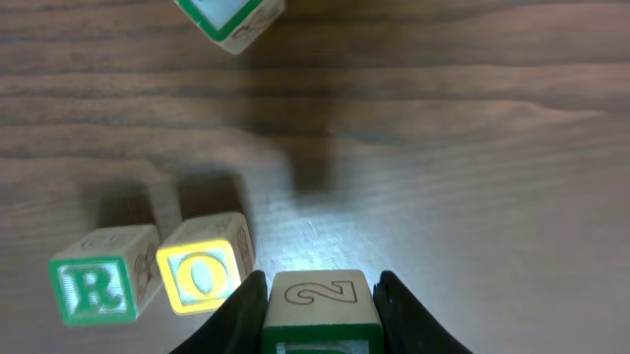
[request] How far is the cube at column 105, row 281 from the end of the gripper fingers? Roughly is fine. Answer in a sentence.
[reply] The distance from the fingertips to the cube at column 105, row 281 is 3 inches.
[request] How far away does the wooden block at column 322, row 320 sit from the point where this was shot? Roughly is fine. Answer in a sentence.
[reply] The estimated depth of the wooden block at column 322, row 320 from the camera is 3 inches.
